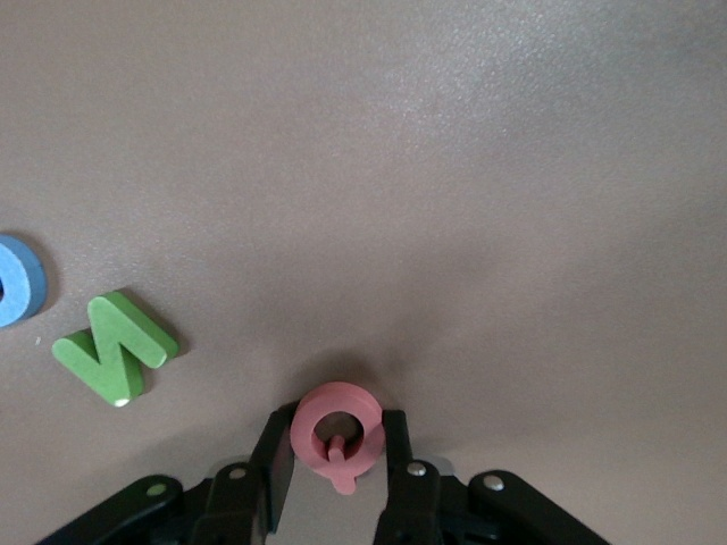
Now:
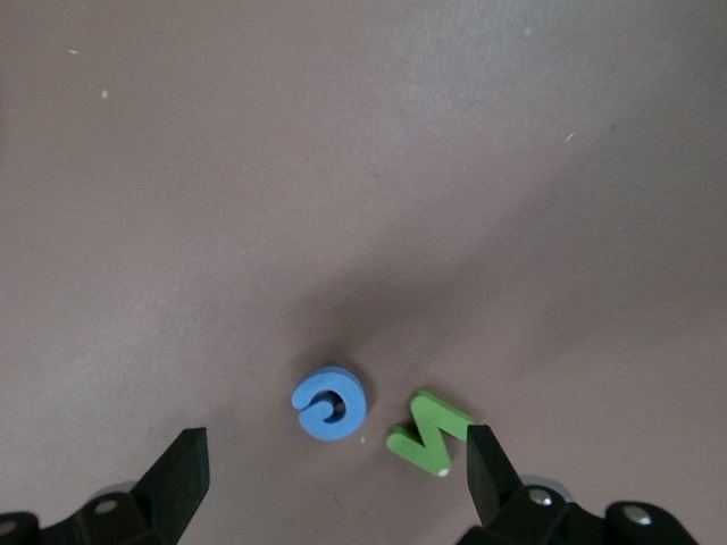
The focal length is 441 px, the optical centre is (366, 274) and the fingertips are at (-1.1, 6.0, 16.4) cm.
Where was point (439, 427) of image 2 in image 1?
[121, 343]
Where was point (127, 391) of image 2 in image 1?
out of view
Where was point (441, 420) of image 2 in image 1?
[124, 335]
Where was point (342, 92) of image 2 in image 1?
out of view
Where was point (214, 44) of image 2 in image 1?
out of view
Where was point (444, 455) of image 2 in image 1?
[123, 380]
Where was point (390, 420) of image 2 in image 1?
[77, 326]
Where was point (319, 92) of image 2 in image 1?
out of view
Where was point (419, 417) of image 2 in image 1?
[96, 324]
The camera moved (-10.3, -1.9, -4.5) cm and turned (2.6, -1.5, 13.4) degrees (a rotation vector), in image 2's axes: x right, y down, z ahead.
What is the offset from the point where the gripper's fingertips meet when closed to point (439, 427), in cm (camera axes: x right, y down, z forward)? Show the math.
In image 1: (121, 343)
Lens distortion: small
With the camera's turn undone = (121, 343) rotated by (-2.6, 1.5, -13.4) degrees = (158, 416)
Shift in x = 158 − 439 = -281 px
Pixels from centre = 158 − 366 = -208 px
Depth = (focal length × move right − pixels from centre × move ahead) / shift = (441 × (-10.3) − (-208) × (-4.5)) / (-281) = (-4542.3 − 936) / (-281) = -5478.3 / (-281) = 19.5 cm
Right of the camera = (x − centre x) × depth / focal length = (439 − 366) × 19.5 / 441 = 3.2 cm
Down from the camera = (y − centre y) × depth / focal length = (427 − 274) × 19.5 / 441 = 6.8 cm
From the fingertips = (right, down, depth) − fingertips = (3.2, 6.8, 19.5) − (-1.1, 6.0, 16.4) = (4.3, 0.8, 3.1) cm
Between the fingers? no
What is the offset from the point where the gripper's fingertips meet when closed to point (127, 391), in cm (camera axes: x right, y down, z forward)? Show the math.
In image 1: out of view, so can't triangulate
Depth by eye ≈ 20.3 cm
Right of the camera = (x − centre x) × depth / focal length = (127 − 366) × 20.3 / 441 = -11.0 cm
Down from the camera = (y − centre y) × depth / focal length = (391 − 274) × 20.3 / 441 = 5.4 cm
From the fingertips = (right, down, depth) − fingertips = (-11.0, 5.4, 20.3) − (-1.1, 6.0, 16.4) = (-9.9, -0.6, 3.9) cm
Between the fingers? no
